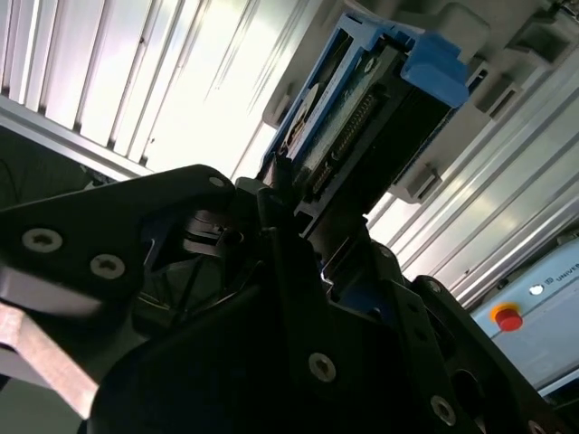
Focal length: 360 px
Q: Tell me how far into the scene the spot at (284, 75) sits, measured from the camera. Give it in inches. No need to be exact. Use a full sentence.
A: The distance from the camera to the spot at (284, 75) is 14 in.
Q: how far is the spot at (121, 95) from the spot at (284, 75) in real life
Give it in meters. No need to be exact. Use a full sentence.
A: A string stretched from the spot at (284, 75) to the spot at (121, 95) would measure 0.18 m.
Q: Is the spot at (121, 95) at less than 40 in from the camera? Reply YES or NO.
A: YES.
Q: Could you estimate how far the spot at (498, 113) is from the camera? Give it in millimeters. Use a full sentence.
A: In camera coordinates, the spot at (498, 113) has a depth of 343 mm.
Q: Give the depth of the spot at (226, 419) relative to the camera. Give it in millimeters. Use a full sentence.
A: From where the picture was taken, the spot at (226, 419) is about 57 mm away.
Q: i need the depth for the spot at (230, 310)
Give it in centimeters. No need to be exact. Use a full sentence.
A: The spot at (230, 310) is at a depth of 8 cm.
